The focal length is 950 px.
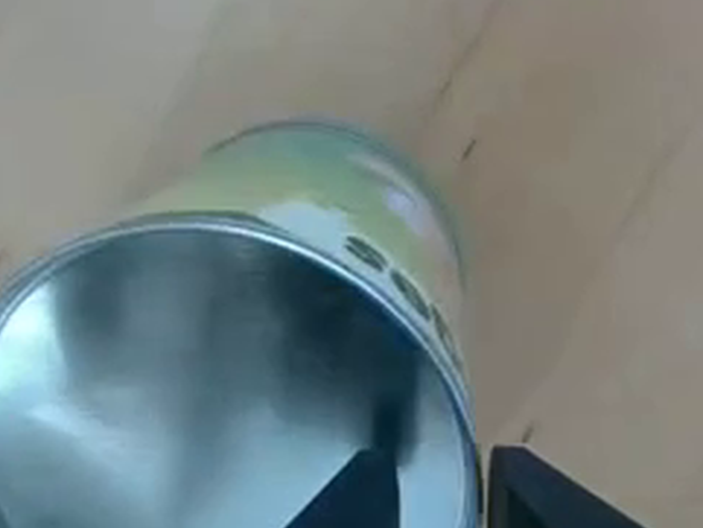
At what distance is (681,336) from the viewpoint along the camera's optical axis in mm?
205

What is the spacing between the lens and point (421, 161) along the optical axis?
200mm

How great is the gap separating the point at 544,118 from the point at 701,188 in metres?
0.04

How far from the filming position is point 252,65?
0.20 m

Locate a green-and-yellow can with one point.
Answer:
(205, 433)

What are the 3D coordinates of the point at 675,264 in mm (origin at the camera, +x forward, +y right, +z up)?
(201, 69, 0)

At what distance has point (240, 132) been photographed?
0.659ft

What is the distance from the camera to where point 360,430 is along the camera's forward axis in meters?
0.12

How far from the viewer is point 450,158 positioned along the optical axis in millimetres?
199

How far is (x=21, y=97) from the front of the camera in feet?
0.67

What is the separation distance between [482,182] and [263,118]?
48mm

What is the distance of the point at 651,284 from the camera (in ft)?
0.66

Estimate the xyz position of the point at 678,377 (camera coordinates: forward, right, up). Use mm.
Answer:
(207, 72, -25)
